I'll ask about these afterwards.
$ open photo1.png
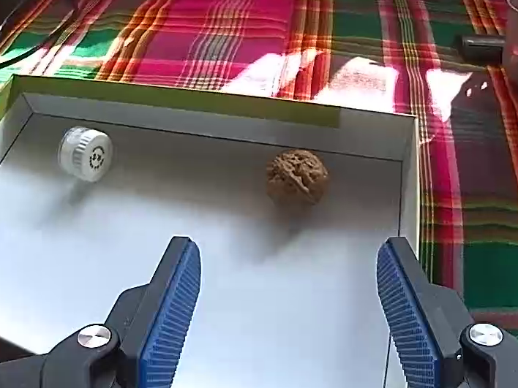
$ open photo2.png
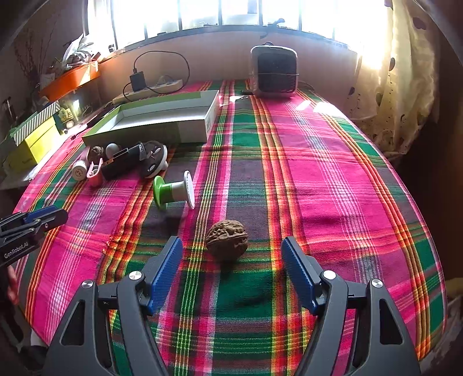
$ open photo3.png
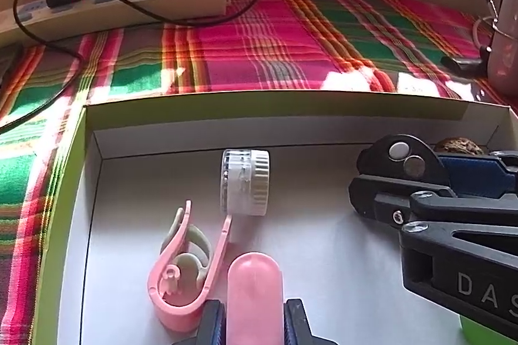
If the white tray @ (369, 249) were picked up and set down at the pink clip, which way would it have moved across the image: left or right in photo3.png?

left

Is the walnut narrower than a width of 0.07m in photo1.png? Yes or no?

yes

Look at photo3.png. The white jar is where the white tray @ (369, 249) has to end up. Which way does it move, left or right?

left

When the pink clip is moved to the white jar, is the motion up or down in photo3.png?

up

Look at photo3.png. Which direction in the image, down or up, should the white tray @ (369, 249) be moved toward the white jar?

up

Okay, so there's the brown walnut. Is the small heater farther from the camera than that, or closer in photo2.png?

farther

